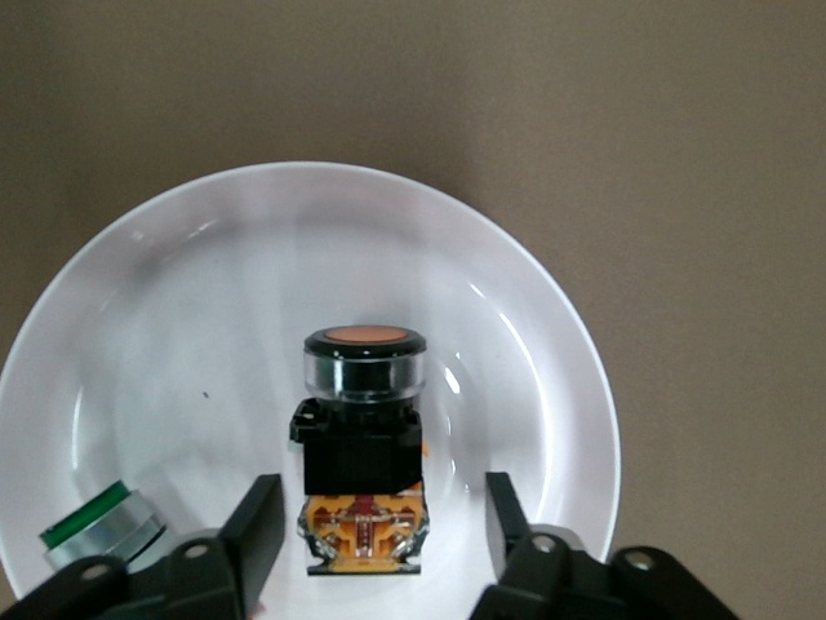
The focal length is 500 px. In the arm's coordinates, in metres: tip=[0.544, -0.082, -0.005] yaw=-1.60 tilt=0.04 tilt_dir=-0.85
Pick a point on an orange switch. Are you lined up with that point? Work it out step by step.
Orange switch: pixel (363, 441)
Going straight down, the gripper lands at: (383, 494)
Error right in the image ≈ -0.004 m
Error up in the image ≈ 0.029 m
Image right, in the arm's axes = (cos(yaw), sin(yaw)) = (cos(-1.60), sin(-1.60)) = (-0.029, -1.000)
Image up, in the arm's axes = (-sin(yaw), cos(yaw)) = (1.000, -0.029)
Move = error right × image right + error up × image up = -0.004 × (-0.029, -1.000) + 0.029 × (1.000, -0.029) = (0.029, 0.003) m
Target = tip + move = (0.544, -0.082) + (0.029, 0.003) = (0.573, -0.079) m
Distance to move = √(0.029² + 0.003²) = 0.029 m
Lined up (within 0.02 m)? 0.029 ≥ 0.02, so no
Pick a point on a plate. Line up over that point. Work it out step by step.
Plate: pixel (195, 324)
Going straight down, the gripper lands at: (383, 494)
Error right in the image ≈ -0.057 m
Error up in the image ≈ 0.057 m
Image right, in the arm's axes = (cos(yaw), sin(yaw)) = (cos(-1.60), sin(-1.60)) = (-0.029, -1.000)
Image up, in the arm's axes = (-sin(yaw), cos(yaw)) = (1.000, -0.029)
Move = error right × image right + error up × image up = -0.057 × (-0.029, -1.000) + 0.057 × (1.000, -0.029) = (0.059, 0.055) m
Target = tip + move = (0.544, -0.082) + (0.059, 0.055) = (0.603, -0.027) m
Distance to move = √(0.059² + 0.055²) = 0.081 m
Lined up to begin with (within 0.02 m)? 0.081 ≥ 0.02, so no
